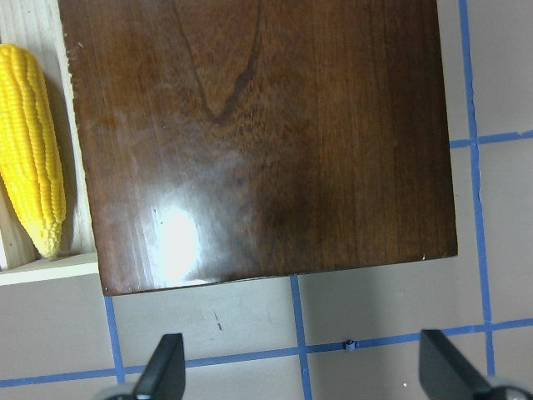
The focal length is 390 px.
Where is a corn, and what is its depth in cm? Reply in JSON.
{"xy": [30, 162], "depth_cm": 32.9}
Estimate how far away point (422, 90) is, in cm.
21.9
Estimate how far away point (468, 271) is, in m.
0.510
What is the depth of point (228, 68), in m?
0.219
